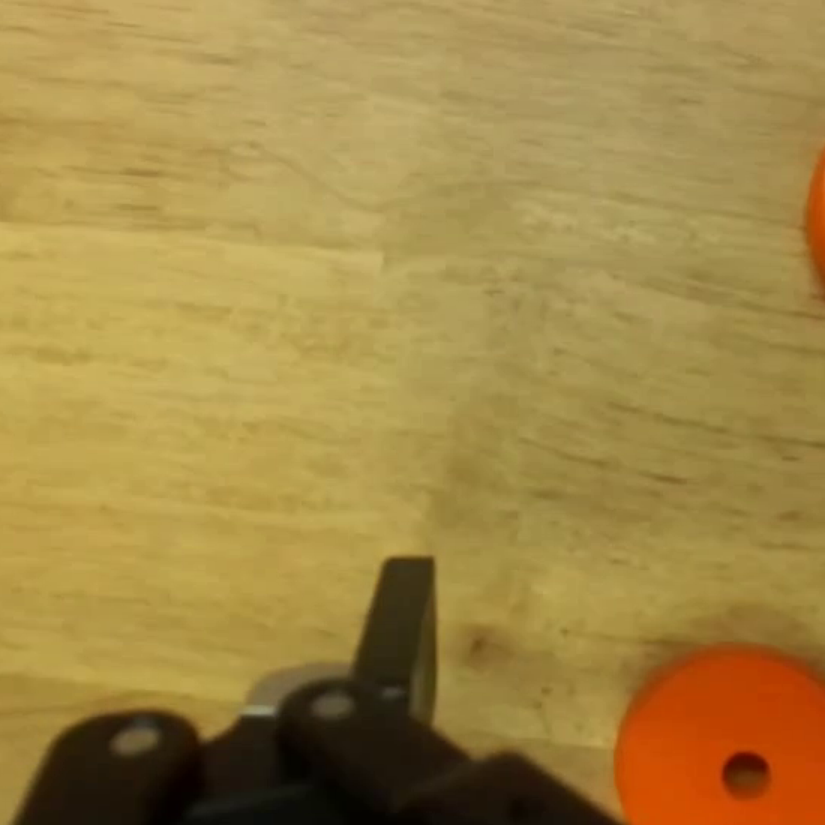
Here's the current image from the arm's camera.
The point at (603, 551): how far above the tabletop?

0.000 metres

